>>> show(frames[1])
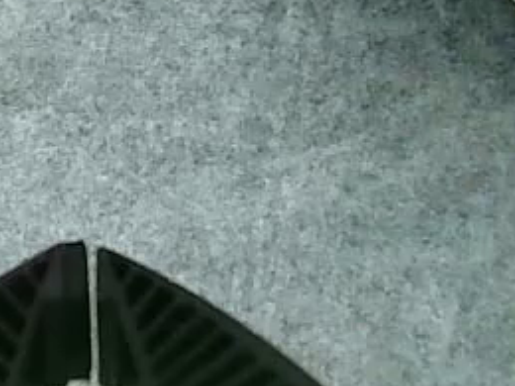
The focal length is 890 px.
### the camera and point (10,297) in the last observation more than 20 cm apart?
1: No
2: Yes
1

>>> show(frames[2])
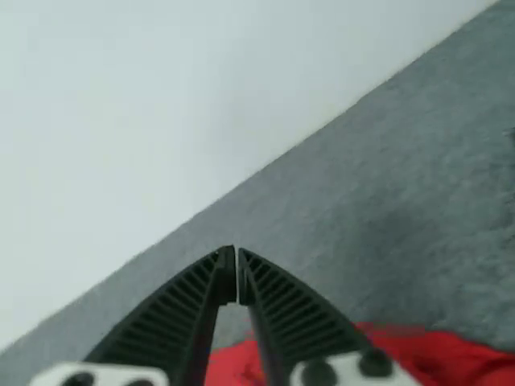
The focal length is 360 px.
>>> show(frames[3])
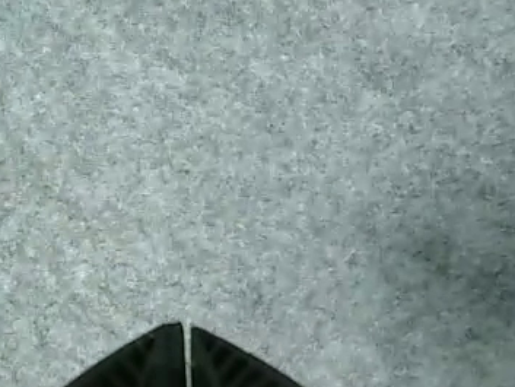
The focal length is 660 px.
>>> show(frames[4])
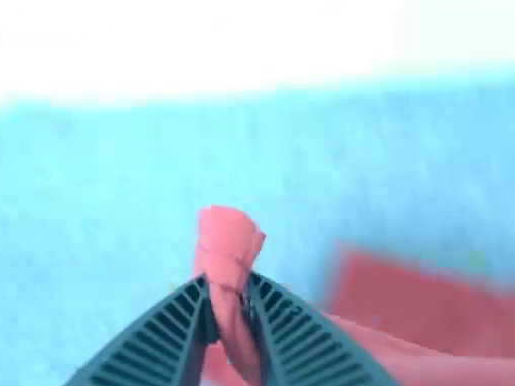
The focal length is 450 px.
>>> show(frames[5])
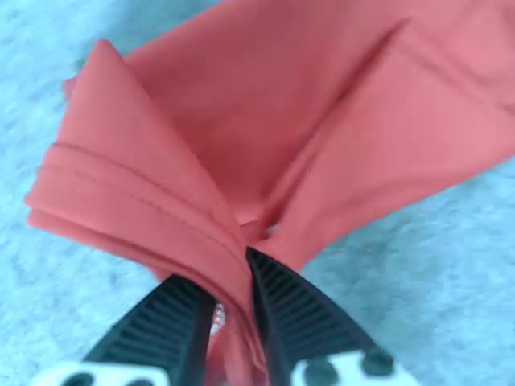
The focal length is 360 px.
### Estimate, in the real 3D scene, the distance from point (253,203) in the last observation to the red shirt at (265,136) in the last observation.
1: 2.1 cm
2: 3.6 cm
2

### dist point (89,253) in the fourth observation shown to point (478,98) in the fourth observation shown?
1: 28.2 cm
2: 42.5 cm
2

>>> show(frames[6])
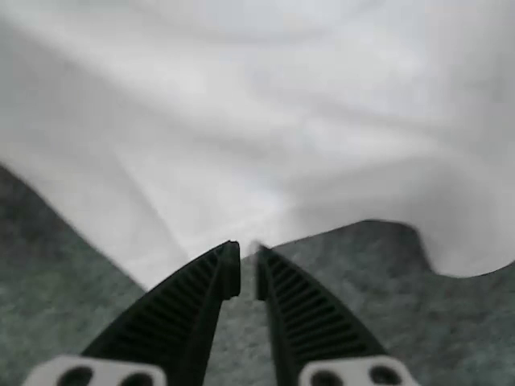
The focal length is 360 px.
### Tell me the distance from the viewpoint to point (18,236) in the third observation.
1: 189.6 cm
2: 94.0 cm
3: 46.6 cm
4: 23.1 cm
4

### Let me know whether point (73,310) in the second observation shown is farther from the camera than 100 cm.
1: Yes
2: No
2

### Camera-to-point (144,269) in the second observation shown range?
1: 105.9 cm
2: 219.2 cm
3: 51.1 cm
3

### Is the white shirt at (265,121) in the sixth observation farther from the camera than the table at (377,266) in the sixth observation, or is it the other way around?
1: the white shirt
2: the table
2

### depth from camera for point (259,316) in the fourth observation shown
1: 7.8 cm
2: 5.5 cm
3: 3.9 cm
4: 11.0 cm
4

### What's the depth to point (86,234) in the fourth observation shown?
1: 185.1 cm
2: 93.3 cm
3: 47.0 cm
3

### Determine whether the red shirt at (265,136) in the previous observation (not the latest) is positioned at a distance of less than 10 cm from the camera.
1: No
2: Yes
1

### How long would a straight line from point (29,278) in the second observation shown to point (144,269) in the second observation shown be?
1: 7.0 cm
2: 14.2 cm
2

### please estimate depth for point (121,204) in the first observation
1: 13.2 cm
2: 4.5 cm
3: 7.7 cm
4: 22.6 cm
4

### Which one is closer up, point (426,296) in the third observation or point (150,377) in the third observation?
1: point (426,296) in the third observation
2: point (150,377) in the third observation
2

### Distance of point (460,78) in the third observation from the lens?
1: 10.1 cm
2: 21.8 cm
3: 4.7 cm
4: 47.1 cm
2

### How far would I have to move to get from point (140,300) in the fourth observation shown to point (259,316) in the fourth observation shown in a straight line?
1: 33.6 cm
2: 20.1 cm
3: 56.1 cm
1

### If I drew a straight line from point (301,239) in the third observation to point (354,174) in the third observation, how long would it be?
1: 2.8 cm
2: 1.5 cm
1

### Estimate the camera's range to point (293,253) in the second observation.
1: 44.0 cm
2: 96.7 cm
1

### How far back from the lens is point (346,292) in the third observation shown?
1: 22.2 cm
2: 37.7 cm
1

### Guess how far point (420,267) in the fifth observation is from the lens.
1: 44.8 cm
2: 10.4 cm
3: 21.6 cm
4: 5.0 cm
3

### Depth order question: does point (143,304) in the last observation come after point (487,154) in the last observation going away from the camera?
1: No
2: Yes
1

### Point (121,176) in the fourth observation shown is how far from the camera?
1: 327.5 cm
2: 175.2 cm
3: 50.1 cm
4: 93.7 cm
3

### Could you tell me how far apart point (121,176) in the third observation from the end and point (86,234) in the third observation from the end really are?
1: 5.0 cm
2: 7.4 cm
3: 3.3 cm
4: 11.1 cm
2

